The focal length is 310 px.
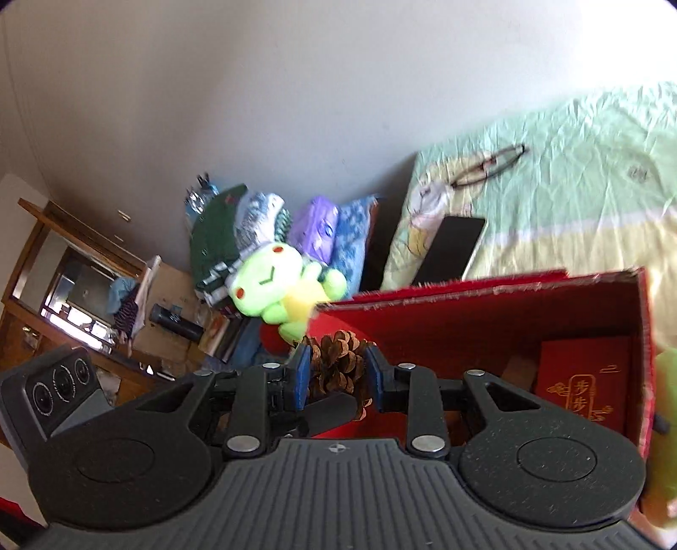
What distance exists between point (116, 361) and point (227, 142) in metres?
2.230

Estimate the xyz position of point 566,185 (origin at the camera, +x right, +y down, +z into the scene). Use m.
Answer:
(0.279, -0.110, 0.303)

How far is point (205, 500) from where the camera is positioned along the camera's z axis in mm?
39

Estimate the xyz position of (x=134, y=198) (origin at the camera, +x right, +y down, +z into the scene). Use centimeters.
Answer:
(-92.7, -34.9, 118.9)

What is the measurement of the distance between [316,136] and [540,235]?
0.488 meters

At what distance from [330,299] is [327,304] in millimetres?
217

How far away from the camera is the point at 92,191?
4.153 feet

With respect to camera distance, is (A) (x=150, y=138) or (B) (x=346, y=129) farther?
(A) (x=150, y=138)

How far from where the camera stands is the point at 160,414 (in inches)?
2.38

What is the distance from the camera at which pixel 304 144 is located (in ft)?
2.162

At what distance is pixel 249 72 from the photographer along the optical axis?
19.82 inches

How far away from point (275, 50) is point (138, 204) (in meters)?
1.136

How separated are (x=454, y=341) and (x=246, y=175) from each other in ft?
2.417

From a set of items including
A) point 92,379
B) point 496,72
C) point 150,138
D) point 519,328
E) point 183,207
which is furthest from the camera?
point 183,207

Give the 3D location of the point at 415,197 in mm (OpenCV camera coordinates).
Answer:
(127, -130, 505)

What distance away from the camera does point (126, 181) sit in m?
1.052

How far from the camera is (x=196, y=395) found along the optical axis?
75 millimetres

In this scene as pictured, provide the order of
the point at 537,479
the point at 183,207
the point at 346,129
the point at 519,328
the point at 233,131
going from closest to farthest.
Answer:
the point at 537,479
the point at 519,328
the point at 346,129
the point at 233,131
the point at 183,207

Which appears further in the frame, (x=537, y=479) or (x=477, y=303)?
(x=477, y=303)

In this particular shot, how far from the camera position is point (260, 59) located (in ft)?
1.546

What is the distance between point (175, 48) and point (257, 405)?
0.713 meters

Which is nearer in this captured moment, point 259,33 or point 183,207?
point 259,33

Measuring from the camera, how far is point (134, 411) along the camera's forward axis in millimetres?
59
